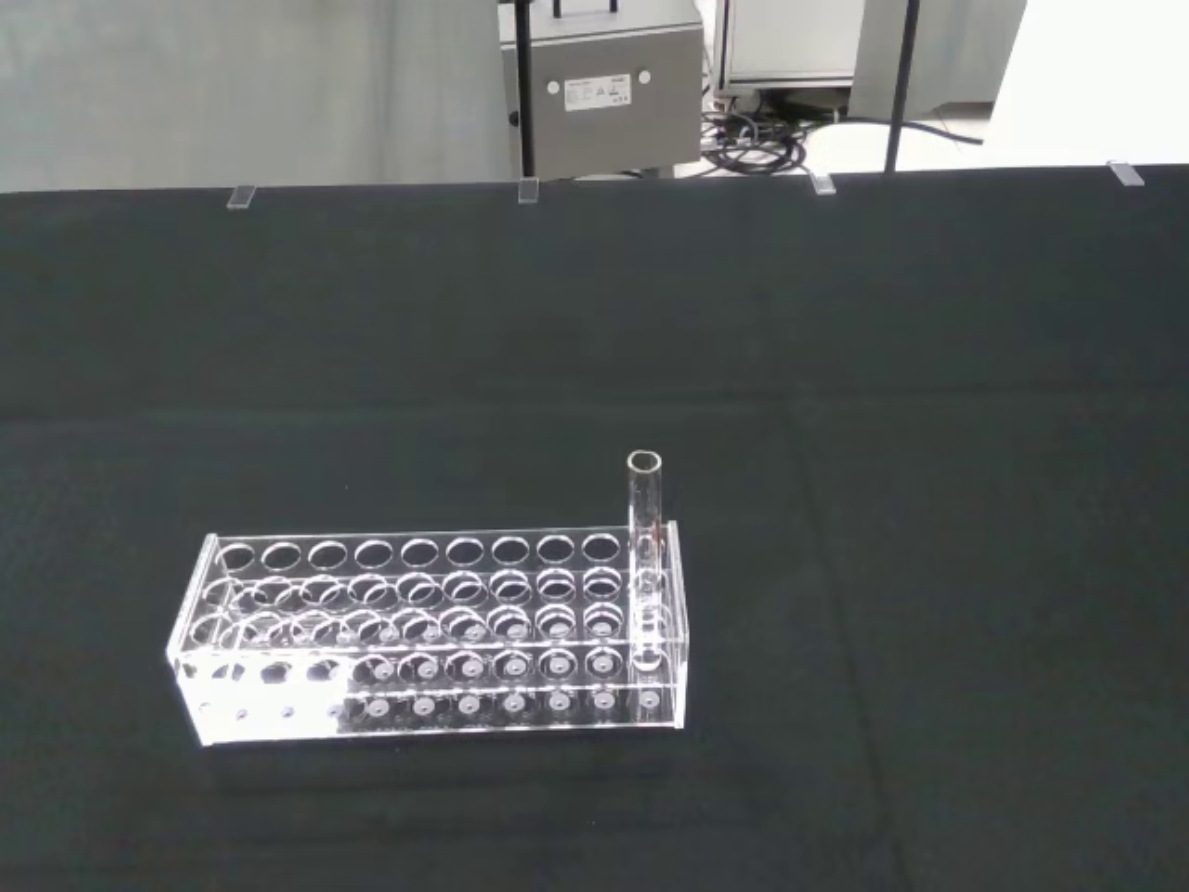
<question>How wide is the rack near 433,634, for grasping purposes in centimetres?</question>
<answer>Measured across, the rack near 433,634 comes to 10.3 centimetres.</answer>
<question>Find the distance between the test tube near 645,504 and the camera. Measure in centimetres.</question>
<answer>In camera coordinates, the test tube near 645,504 has a depth of 54.5 centimetres.</answer>
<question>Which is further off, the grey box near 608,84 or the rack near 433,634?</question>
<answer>Between the grey box near 608,84 and the rack near 433,634, the object deeper in the scene is the grey box.</answer>
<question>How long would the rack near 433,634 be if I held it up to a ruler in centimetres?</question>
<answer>At full length, the rack near 433,634 measures close to 25.3 centimetres.</answer>
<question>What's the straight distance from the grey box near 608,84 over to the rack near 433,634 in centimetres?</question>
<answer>A string stretched from the grey box near 608,84 to the rack near 433,634 would measure 137.6 centimetres.</answer>
